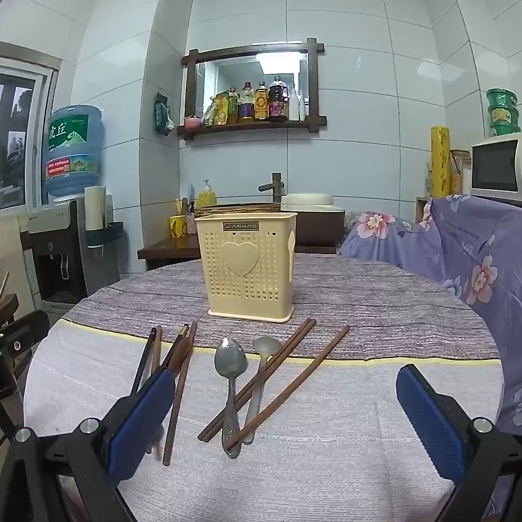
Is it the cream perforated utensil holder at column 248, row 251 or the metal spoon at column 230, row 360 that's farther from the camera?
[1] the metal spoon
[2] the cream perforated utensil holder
2
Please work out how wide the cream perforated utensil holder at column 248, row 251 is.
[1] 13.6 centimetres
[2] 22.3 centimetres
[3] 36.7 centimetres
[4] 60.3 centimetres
1
